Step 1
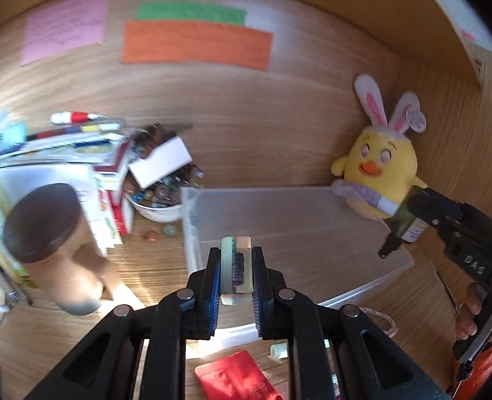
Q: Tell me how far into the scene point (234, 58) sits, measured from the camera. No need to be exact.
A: Depth: 25 cm.
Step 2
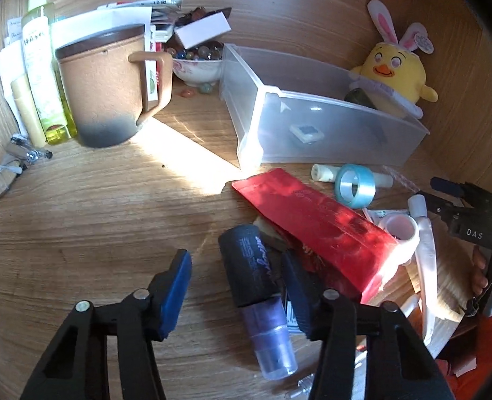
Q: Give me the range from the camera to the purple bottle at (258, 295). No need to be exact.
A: Estimated at 10 cm.
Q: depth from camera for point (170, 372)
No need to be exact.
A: Depth: 8 cm.
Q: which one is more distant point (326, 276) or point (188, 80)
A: Point (188, 80) is further.
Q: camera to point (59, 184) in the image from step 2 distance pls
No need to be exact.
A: Close to 14 cm.
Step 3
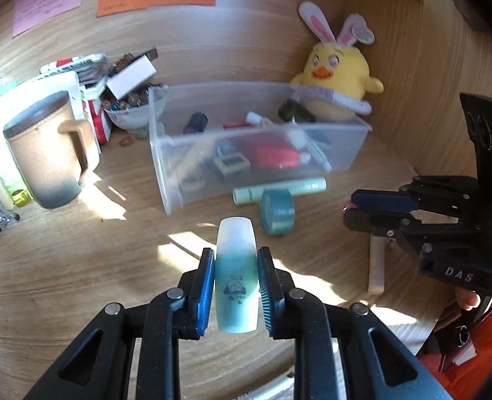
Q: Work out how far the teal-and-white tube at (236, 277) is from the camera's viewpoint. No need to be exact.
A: 11 cm or so.
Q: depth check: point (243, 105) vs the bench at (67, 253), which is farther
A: Point (243, 105), by depth.
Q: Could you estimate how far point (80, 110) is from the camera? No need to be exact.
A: Its depth is about 18 cm.
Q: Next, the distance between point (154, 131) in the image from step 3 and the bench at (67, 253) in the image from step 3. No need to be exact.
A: Roughly 14 cm.
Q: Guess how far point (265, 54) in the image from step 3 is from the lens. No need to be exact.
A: Roughly 36 cm from the viewpoint.
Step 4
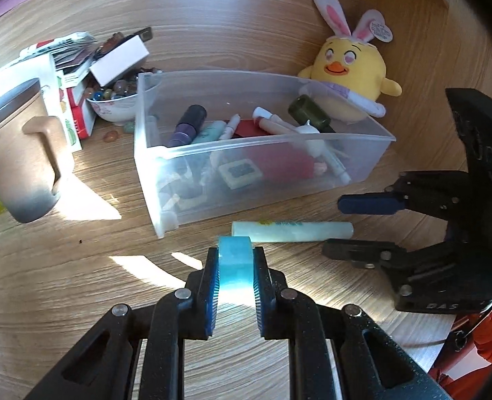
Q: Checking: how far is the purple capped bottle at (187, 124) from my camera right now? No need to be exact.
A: 21 cm or so.
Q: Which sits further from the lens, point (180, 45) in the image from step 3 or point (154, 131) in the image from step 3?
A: Point (180, 45) in the image from step 3, by depth.
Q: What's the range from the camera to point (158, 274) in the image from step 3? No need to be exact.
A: About 15 cm.
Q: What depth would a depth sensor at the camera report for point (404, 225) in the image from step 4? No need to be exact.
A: It's 21 cm away.
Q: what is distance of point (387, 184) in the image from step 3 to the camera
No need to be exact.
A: It's roughly 27 cm from the lens.
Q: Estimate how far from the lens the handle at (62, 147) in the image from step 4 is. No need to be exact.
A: Its depth is about 10 cm.
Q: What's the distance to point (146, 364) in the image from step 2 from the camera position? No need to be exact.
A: Close to 4 cm.
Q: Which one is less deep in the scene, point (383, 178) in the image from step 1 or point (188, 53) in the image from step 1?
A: Should be point (188, 53) in the image from step 1.
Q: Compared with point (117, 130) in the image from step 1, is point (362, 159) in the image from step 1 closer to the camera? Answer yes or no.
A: no
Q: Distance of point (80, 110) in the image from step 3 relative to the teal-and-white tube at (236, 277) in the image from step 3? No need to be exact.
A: It comes to 27 cm.
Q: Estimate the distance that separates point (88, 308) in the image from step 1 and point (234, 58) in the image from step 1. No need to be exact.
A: roughly 36 cm
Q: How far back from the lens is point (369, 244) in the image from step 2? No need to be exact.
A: That's 11 cm.
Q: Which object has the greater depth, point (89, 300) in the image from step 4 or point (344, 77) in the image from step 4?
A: point (344, 77) in the image from step 4
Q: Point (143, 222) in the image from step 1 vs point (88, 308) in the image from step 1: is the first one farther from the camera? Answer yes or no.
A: yes
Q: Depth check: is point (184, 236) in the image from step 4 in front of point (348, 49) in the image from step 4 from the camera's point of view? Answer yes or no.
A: yes
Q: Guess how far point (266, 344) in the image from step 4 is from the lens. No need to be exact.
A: Around 11 cm.
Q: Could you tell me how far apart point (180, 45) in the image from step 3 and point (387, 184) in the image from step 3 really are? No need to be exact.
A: Somewhere around 42 cm.
